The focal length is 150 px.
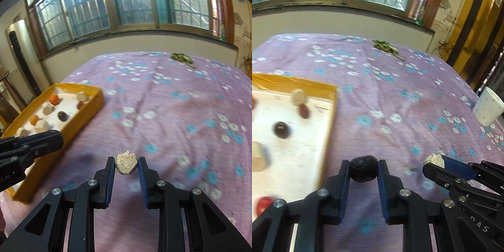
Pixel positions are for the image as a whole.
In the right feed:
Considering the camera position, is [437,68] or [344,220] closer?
[344,220]

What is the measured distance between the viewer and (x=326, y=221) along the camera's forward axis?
0.063 meters

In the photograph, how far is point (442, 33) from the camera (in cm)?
121.8

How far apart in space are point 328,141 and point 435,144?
198 millimetres

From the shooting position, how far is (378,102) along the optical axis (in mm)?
297

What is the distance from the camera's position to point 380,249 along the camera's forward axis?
0.432 ft

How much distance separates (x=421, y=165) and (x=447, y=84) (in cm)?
40.3

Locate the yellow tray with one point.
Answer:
(330, 126)

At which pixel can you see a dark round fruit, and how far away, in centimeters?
[363, 168], 11.2 centimeters

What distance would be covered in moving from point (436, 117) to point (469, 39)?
4.472 feet

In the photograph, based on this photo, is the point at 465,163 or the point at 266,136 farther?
the point at 465,163

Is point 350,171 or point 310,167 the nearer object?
point 350,171

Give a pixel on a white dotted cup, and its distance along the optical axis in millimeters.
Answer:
(488, 109), 359 millimeters

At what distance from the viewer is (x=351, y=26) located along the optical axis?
101.9cm

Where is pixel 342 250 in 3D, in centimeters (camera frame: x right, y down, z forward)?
(-3.6, 14.3, 12.0)

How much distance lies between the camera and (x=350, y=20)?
3.196 ft

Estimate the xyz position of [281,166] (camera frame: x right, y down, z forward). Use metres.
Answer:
(-0.128, 0.054, 0.160)

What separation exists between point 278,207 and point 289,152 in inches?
5.63

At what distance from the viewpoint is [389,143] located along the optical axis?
0.243 meters

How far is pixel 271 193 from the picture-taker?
0.132 meters
